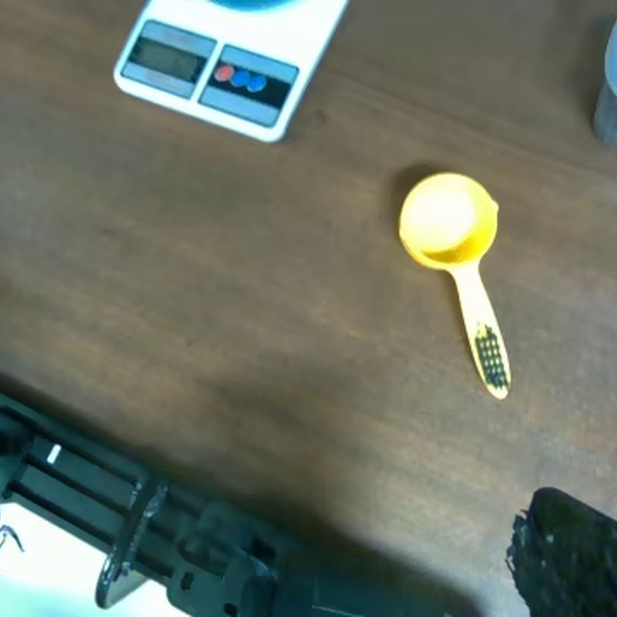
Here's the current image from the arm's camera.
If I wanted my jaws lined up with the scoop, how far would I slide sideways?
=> Right by 12.8 centimetres
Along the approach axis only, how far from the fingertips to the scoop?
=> Approximately 31.0 centimetres
